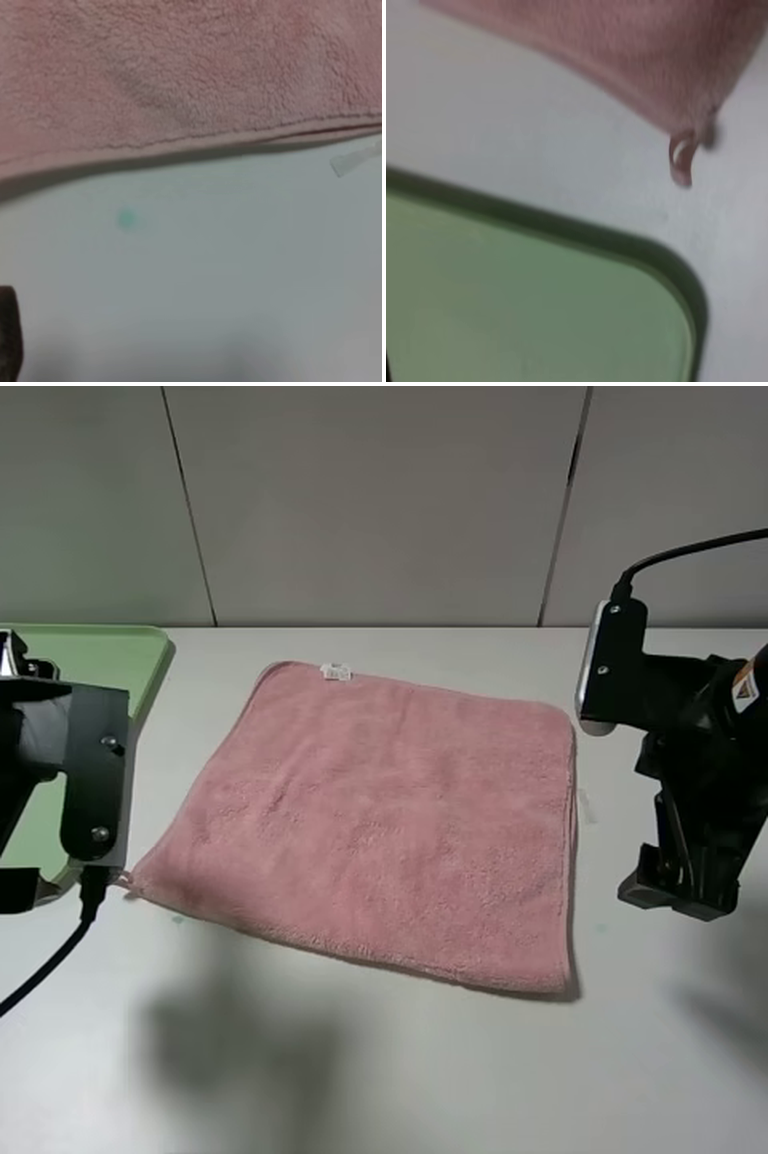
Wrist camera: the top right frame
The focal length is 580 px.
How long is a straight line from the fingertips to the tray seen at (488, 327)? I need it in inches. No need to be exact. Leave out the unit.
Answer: 8
